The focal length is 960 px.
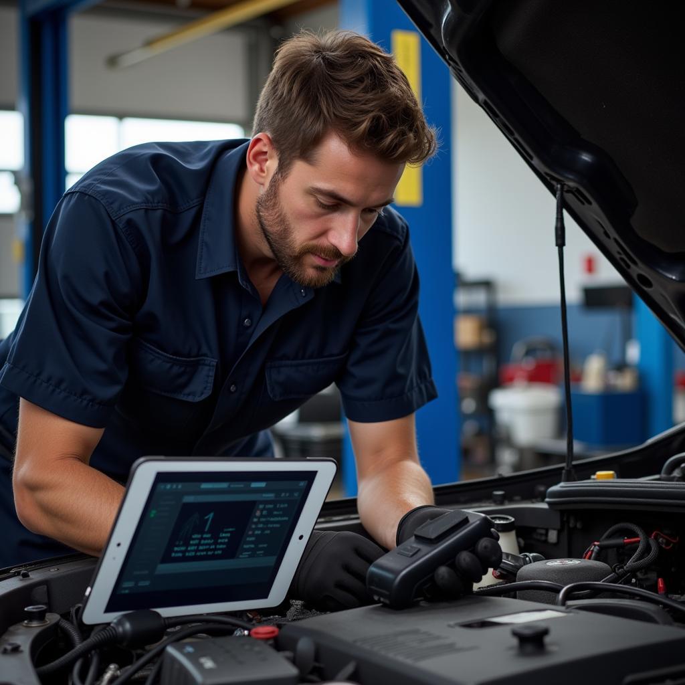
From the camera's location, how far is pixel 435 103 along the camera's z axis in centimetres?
286

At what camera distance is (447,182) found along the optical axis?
9.50ft

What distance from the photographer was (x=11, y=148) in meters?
7.86

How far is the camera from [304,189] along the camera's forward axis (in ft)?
3.90

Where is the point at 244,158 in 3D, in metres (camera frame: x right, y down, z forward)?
(-0.14, -0.26, 1.38)

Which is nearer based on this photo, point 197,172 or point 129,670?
point 129,670

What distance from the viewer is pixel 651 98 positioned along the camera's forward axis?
3.45 ft

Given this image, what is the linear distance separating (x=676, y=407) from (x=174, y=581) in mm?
5724

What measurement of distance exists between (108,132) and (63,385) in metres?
7.53

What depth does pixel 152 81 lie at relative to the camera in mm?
8398

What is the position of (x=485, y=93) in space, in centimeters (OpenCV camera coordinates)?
(17, -29, 111)

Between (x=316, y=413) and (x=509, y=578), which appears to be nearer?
(x=509, y=578)

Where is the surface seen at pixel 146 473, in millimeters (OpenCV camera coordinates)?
(-161, 108, 791)

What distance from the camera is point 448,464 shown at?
2.92 meters

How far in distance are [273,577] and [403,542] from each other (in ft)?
0.53

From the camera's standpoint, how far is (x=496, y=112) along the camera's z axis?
1134 millimetres

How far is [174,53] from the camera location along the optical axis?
27.8 ft

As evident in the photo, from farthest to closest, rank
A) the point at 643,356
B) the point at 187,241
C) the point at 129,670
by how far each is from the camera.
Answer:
the point at 643,356, the point at 187,241, the point at 129,670

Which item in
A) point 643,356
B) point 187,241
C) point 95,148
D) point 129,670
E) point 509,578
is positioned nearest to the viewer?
point 129,670

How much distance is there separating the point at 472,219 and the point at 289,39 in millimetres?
6941

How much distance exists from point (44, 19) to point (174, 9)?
12.0 feet

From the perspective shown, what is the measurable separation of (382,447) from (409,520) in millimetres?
368

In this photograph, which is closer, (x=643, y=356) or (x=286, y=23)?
(x=643, y=356)
